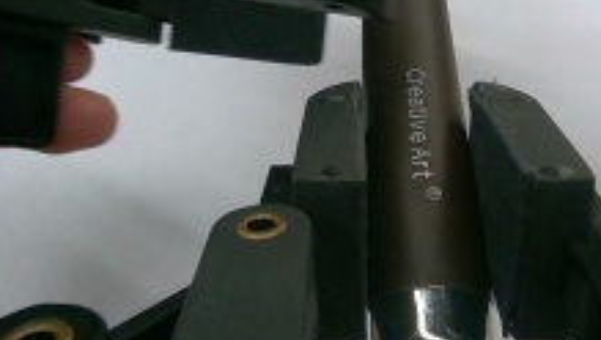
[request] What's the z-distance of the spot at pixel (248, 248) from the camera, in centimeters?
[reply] I'd estimate 6.6 cm.
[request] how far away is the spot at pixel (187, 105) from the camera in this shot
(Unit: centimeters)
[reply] About 28.1 cm from the camera.
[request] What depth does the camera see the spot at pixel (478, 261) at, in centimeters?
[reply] Its depth is about 8.1 cm.
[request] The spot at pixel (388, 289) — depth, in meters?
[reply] Maybe 0.081 m.
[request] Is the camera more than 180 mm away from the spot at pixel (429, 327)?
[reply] no
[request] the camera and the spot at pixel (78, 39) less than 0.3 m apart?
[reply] yes
